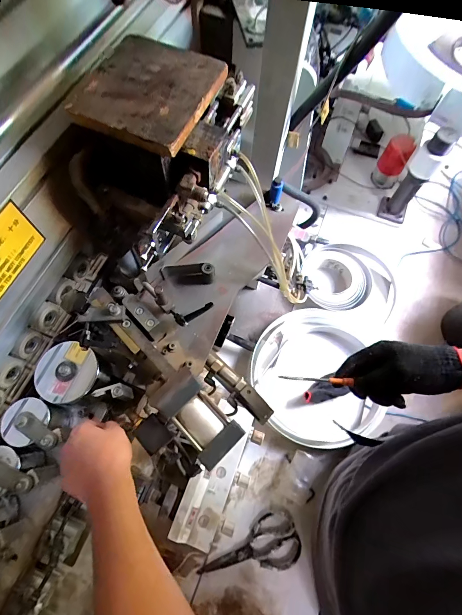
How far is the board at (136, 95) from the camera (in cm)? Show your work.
Endpoints: (85, 77), (199, 120)
Real size ~ 15.4 cm
Size in pixels = sqrt((199 - 85)**2 + (120 - 77)**2) = 122 px
Focal length ~ 310 px
Depth = focal length * real size / size in pixels = 310 * 15.4 / 122 = 39.1 cm
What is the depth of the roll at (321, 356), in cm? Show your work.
Endpoints: (316, 308), (316, 449)
Real size ~ 39.6 cm
Size in pixels = 449 - 308 = 141 px
Depth = focal length * real size / size in pixels = 310 * 39.6 / 141 = 87.1 cm
